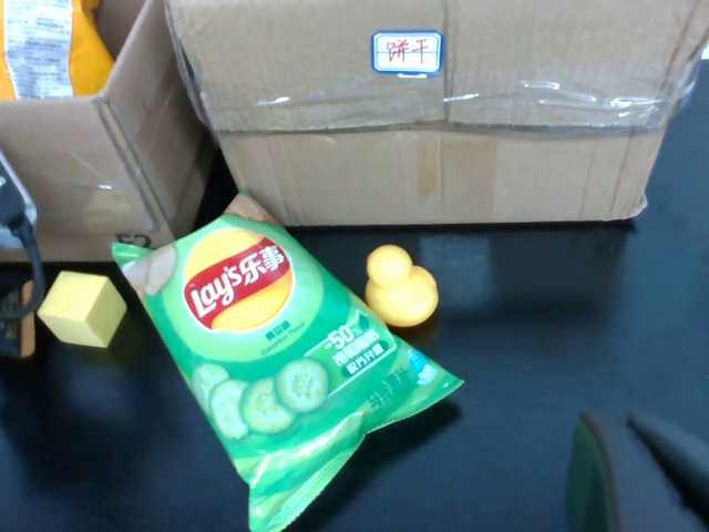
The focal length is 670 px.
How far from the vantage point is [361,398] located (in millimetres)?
371

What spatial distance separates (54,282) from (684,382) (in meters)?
0.407

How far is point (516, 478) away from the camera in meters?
0.374

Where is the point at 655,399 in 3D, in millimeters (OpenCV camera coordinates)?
(175, 69, 393)

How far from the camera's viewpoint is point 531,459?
37.9cm

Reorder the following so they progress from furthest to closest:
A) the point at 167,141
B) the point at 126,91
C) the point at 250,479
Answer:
the point at 167,141, the point at 126,91, the point at 250,479

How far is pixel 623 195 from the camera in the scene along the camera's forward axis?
17.71 inches

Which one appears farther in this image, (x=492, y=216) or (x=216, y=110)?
(x=492, y=216)

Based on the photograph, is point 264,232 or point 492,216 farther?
point 492,216

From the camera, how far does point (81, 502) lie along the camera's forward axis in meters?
0.393

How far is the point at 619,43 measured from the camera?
1.148 ft

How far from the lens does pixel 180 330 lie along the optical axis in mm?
384

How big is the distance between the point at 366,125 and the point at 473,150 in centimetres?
7.1

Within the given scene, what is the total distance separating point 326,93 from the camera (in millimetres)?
394

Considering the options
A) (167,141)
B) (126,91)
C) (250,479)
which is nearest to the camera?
(250,479)

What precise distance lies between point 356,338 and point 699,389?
0.202 metres

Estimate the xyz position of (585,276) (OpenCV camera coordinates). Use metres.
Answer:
(0.155, -0.003, 0.450)

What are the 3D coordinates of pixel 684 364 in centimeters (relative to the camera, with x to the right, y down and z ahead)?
(19.8, 4.9, 40.4)

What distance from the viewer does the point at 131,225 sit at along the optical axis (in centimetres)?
46.1

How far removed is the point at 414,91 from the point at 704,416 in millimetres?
247

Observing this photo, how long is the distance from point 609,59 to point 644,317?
16.3 centimetres

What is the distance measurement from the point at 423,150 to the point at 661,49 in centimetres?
14.3

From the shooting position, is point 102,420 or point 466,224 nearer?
point 102,420
